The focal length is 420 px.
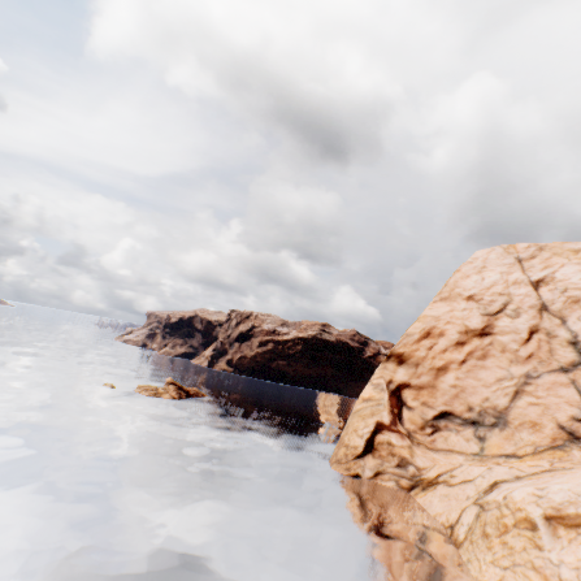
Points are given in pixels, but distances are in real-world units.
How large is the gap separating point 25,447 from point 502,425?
38567 millimetres

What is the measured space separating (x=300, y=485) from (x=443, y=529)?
1015cm

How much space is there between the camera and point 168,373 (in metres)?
80.7

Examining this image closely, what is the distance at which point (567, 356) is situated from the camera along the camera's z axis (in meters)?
38.8

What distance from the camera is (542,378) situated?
38583 millimetres

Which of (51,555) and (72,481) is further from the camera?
(72,481)

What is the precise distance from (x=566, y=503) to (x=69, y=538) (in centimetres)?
2309

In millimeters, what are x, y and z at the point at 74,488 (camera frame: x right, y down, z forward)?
(-11757, 10938, 24668)

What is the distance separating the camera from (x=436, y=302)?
51255 mm

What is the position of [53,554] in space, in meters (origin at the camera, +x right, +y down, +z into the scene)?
(-9.42, 10.67, 18.18)

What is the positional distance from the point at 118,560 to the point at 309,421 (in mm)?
39880

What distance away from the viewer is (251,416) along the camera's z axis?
175 feet

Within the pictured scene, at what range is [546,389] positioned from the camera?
1483 inches

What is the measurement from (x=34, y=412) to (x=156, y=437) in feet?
36.5

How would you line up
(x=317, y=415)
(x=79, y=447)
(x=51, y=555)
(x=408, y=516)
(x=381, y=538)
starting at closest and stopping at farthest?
(x=51, y=555)
(x=381, y=538)
(x=408, y=516)
(x=79, y=447)
(x=317, y=415)

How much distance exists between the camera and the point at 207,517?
23.4 metres

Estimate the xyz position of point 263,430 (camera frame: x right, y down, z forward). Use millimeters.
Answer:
(-2701, 15372, 46498)

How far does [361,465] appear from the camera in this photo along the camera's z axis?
35.4 meters

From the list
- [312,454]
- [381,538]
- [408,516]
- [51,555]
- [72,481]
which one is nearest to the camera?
[51,555]

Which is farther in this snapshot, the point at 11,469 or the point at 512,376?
the point at 512,376

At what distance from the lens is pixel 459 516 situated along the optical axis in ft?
85.8

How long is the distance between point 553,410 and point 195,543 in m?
32.3

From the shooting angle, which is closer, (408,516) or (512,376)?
(408,516)
